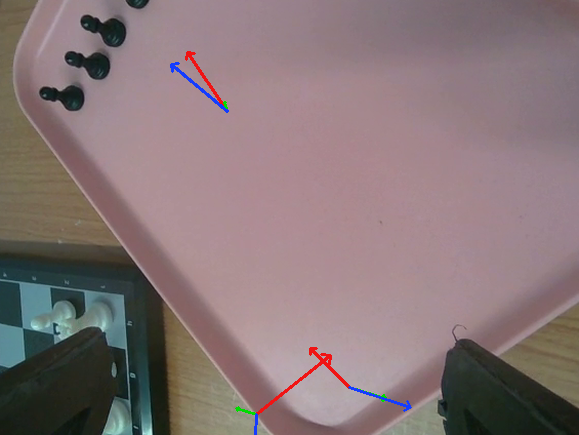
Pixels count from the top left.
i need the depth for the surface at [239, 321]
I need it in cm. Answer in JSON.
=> {"result_cm": 21.7}
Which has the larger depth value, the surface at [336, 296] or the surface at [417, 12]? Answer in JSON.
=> {"result": "surface at [336, 296]"}
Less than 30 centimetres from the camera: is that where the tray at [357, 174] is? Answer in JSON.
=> {"result": true}
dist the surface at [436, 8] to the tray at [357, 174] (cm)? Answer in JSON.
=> {"result_cm": 7.5}
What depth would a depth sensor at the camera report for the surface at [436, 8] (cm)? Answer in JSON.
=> {"result_cm": 16.5}
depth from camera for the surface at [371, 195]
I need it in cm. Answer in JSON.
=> {"result_cm": 18.3}
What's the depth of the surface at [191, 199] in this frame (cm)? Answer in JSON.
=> {"result_cm": 22.2}
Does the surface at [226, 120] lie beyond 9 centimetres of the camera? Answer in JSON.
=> {"result": true}
